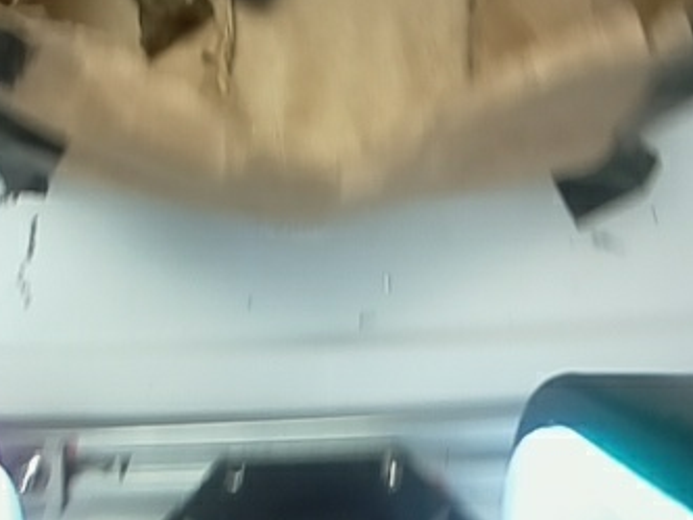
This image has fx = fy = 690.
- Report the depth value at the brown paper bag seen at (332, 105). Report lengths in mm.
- Maybe 279 millimetres.
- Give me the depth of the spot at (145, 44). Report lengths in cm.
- About 26.0 centimetres from the camera.
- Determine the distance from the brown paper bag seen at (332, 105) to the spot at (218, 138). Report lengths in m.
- I get 0.096 metres.
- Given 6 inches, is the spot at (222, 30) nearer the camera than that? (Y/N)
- N
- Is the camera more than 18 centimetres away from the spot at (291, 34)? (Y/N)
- Y
